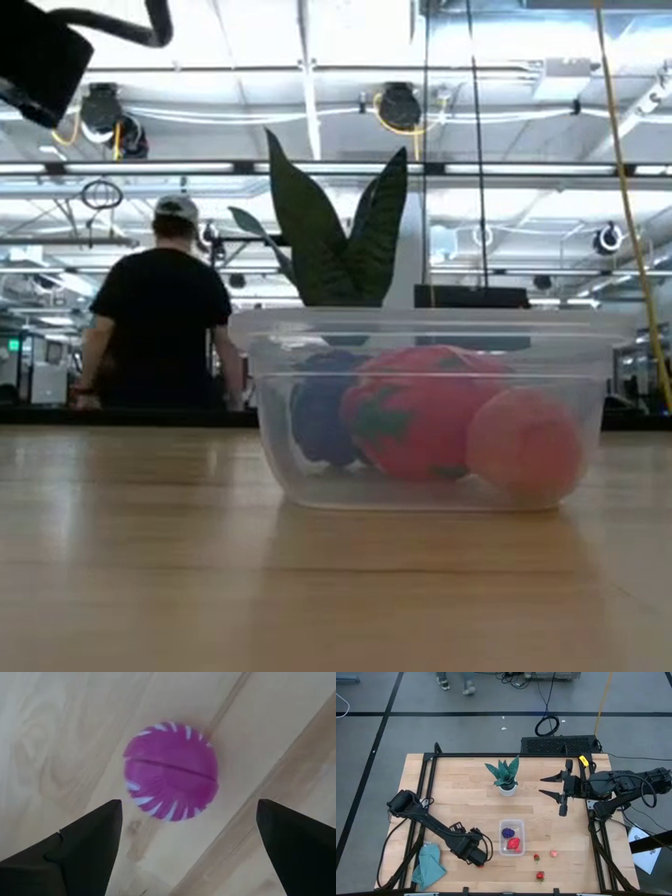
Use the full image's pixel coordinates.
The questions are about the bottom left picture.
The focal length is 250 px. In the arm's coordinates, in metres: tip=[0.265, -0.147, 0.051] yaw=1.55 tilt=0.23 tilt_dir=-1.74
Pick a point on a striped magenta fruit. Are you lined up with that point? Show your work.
Striped magenta fruit: pixel (171, 772)
Where the gripper would land: (198, 792)
Offset right in the image ≈ -0.013 m
Offset up in the image ≈ 0.011 m
Image right, in the arm's axes = (cos(yaw), sin(yaw)) = (cos(1.55), sin(1.55)) = (0.021, 1.000)
Image up, in the arm's axes = (-sin(yaw), cos(yaw)) = (-1.000, 0.021)
Move = offset right * image right + offset up * image up = -0.013 * (0.021, 1.000) + 0.011 * (-1.000, 0.021) = (-0.011, -0.013) m
Goal = tip + move = (0.265, -0.147) + (-0.011, -0.013) = (0.254, -0.160) m
Length of the move = sqrt((-0.011)^2 + (-0.013)^2) = 0.017 m
Lined up (within 0.02 m)? 0.017 < 0.02, so yes
